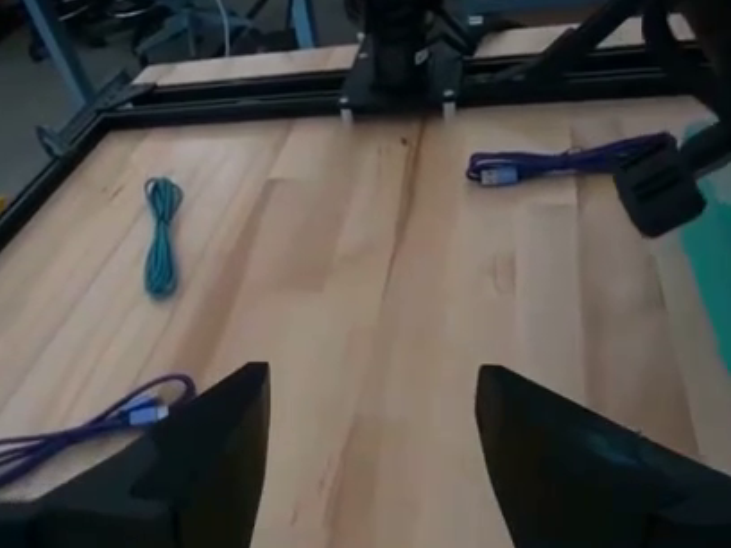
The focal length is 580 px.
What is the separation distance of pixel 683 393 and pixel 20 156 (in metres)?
3.029

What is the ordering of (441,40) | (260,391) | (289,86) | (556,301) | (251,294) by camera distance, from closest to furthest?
(260,391)
(556,301)
(251,294)
(441,40)
(289,86)

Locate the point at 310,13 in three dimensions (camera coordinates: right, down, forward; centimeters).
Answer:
(-22.8, -106.7, 240.1)

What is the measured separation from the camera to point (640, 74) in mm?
575

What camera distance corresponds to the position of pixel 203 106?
0.677 m

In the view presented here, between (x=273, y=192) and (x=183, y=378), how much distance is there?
224 mm

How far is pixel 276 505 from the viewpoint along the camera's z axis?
0.314 meters

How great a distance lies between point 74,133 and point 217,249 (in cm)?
31.2

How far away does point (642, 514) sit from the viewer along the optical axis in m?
0.061

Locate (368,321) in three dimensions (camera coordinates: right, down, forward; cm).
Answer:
(0.1, 3.4, 40.8)

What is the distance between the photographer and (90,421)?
36.5 cm

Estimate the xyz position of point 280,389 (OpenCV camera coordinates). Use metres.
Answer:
(-0.056, 0.076, 0.375)

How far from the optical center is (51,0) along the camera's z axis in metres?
2.592

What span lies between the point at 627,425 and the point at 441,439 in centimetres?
10.2

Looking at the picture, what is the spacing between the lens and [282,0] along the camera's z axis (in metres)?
3.409

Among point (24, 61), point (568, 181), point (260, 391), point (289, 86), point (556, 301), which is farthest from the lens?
point (24, 61)

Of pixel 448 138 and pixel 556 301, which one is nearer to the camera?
pixel 556 301

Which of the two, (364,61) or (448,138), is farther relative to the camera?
(364,61)

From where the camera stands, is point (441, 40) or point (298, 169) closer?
point (298, 169)

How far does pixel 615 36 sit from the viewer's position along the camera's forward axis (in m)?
0.634

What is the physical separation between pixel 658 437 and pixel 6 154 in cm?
312.7

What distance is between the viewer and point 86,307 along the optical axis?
1.516ft

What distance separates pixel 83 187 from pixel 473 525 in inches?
20.73
